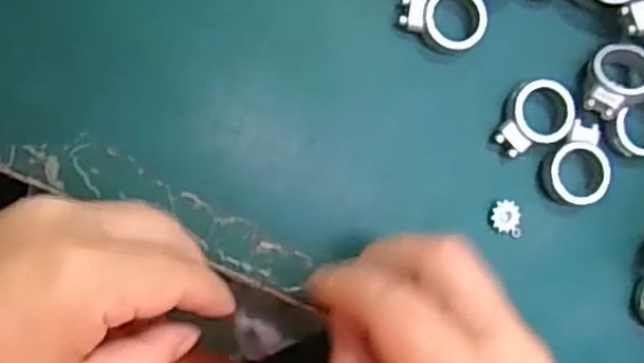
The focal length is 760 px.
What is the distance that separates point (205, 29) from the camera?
0.957 ft

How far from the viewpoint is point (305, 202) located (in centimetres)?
30.5

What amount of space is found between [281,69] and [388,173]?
6.0 centimetres

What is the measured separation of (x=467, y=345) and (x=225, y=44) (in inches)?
5.74

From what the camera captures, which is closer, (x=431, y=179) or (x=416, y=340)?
(x=416, y=340)

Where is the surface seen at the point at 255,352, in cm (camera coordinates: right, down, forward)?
(-3.0, 7.7, 34.5)

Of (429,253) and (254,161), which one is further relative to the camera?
(254,161)

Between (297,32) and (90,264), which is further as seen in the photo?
(297,32)

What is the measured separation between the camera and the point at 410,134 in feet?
1.007

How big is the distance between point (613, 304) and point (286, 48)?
6.78 inches

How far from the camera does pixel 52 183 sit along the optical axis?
0.280 m

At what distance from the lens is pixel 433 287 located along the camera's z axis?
0.247 m

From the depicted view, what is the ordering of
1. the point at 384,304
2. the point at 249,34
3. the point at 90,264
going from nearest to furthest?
the point at 90,264
the point at 384,304
the point at 249,34

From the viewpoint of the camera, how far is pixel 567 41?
12.57 inches

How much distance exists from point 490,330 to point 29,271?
138 millimetres

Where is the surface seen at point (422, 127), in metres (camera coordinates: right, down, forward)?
(0.040, -0.022, 0.307)

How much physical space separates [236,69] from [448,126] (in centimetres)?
8.9

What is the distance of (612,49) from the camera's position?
0.312m

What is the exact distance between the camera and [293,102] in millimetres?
302

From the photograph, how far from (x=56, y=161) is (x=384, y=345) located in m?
0.138

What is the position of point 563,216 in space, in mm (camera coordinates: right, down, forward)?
(99, 14, 315)

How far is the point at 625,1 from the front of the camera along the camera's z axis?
0.306 m

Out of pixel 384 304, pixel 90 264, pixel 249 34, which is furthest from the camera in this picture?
pixel 249 34
